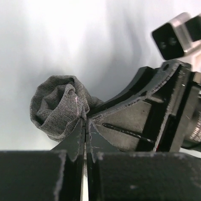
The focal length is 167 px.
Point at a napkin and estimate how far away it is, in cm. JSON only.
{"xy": [61, 110], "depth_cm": 13.2}
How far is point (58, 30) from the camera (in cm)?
18.5
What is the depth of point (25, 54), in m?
0.170
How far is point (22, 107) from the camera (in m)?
0.170
